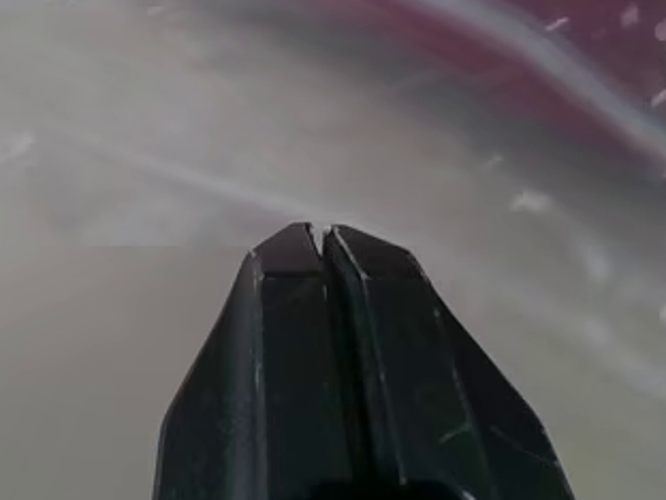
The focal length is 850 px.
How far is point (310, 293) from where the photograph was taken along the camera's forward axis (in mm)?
74

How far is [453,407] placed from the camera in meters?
0.07

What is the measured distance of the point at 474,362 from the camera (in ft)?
0.24

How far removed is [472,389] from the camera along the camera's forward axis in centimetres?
6.9

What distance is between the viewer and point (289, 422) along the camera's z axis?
0.06 metres

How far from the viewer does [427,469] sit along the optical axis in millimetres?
61

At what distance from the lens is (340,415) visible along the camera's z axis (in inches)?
2.51
